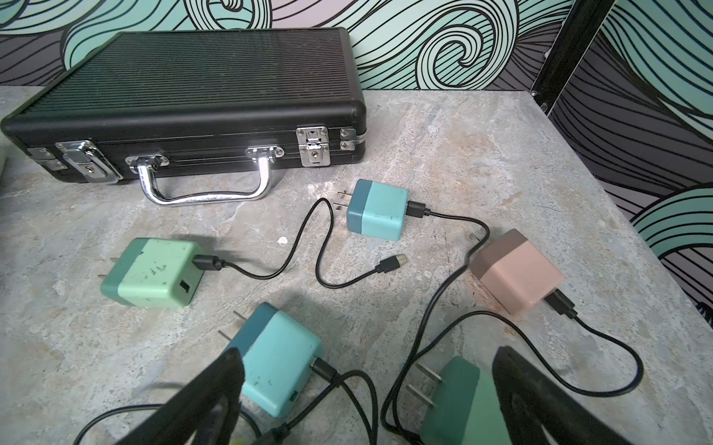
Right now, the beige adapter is 13.2 centimeters from the gripper tips.
